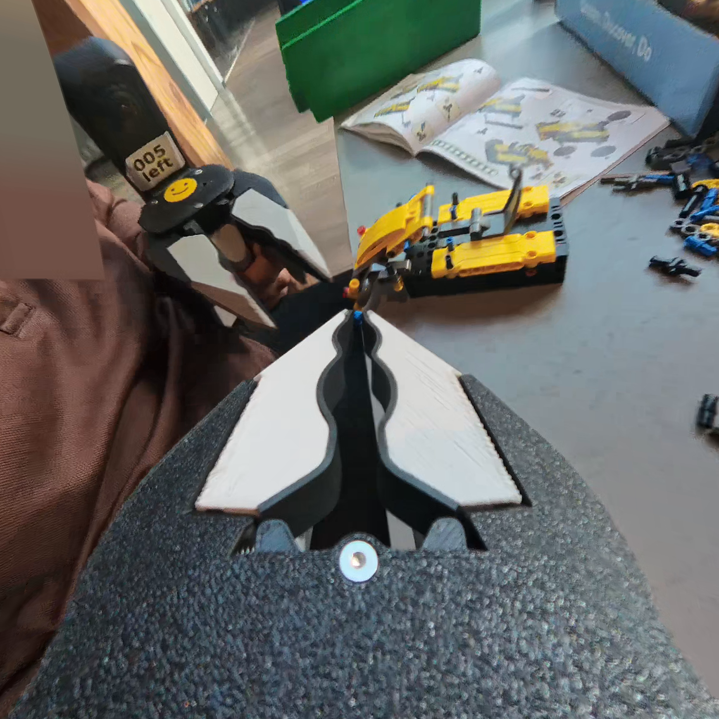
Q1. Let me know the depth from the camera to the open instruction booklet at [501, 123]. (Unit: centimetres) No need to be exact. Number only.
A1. 31

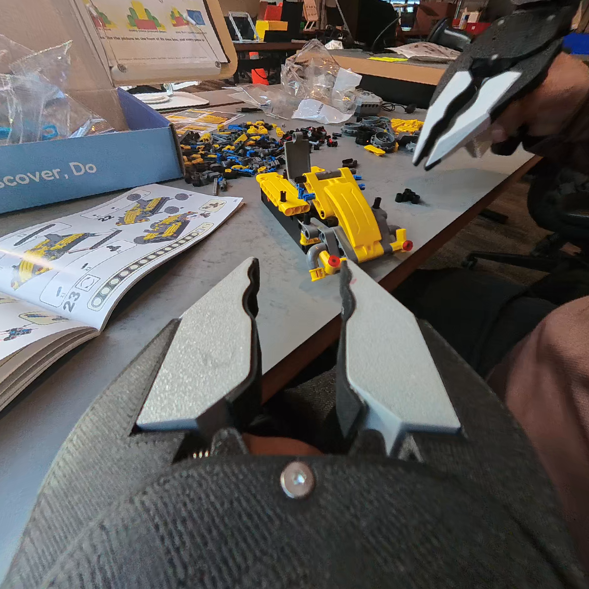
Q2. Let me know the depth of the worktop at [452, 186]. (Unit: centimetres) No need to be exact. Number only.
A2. 34

